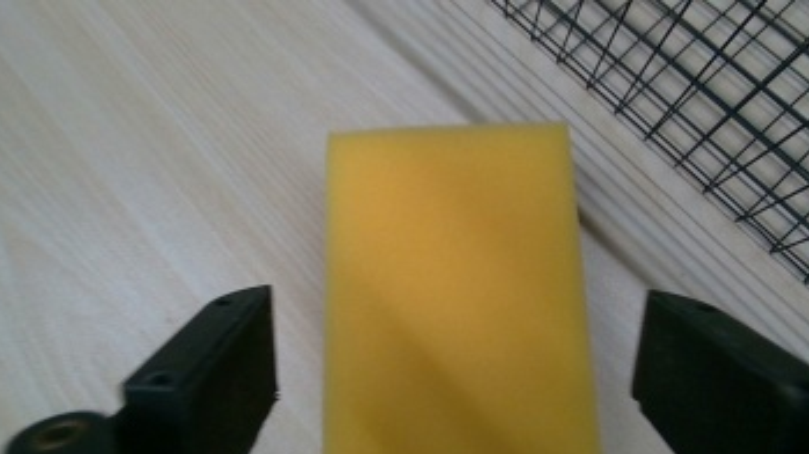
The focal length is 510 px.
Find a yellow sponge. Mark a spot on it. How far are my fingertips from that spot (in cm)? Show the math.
Where the fingertips would meet: at (444, 307), depth: about 11.2 cm
Yellow sponge: at (462, 443), depth: about 12.5 cm
Forward = object depth - fingertip depth = 12.5 - 11.2 = 1.3 cm
Right of the fingertips: about 0.5 cm
Down from the fingertips: about 3.5 cm
Total distance = sqrt(forward^2 + right^2 + down^2) = sqrt(1.3^2 + 0.5^2 + 3.5^2) = 3.8 cm
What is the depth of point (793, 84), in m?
0.169
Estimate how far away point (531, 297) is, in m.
0.130
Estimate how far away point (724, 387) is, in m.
0.073
